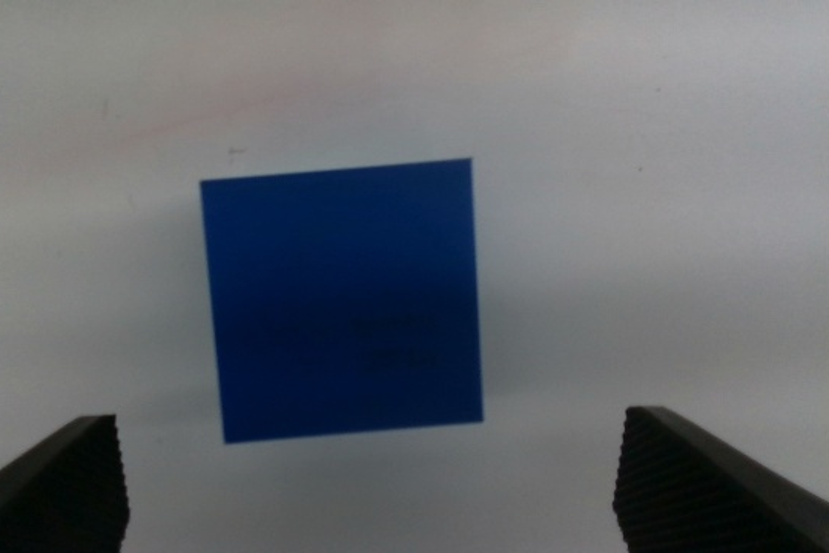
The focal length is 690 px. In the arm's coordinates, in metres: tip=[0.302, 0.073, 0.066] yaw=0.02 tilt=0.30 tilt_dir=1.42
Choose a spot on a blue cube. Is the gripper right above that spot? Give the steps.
Blue cube: pixel (344, 300)
Where the gripper would land: (373, 441)
Gap right in the picture ≈ -0.005 m
Gap up in the picture ≈ 0.027 m
Picture right, in the arm's axes = (cos(yaw), sin(yaw)) = (cos(0.02), sin(0.02)) = (1.000, 0.020)
Picture up, in the arm's axes = (-sin(yaw), cos(yaw)) = (-0.020, 1.000)
Move = gap right × picture right + gap up × picture up = -0.005 × (1.000, 0.020) + 0.027 × (-0.020, 1.000) = (-0.006, 0.027) m
New position = tip + move = (0.302, 0.073) + (-0.006, 0.027) = (0.296, 0.100) m
Distance to move = √((-0.006)² + 0.027²) = 0.028 m
Lined up (within 0.02 m)? 0.028 ≥ 0.02, so no
